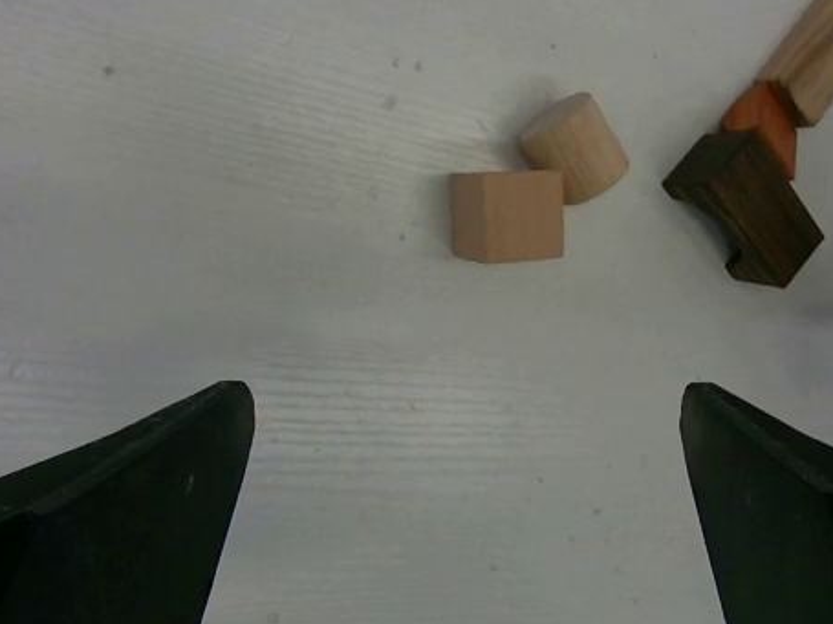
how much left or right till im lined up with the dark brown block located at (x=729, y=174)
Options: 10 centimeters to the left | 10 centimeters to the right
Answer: 10 centimeters to the right
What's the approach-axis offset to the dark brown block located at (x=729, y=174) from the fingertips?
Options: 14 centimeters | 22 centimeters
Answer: 14 centimeters
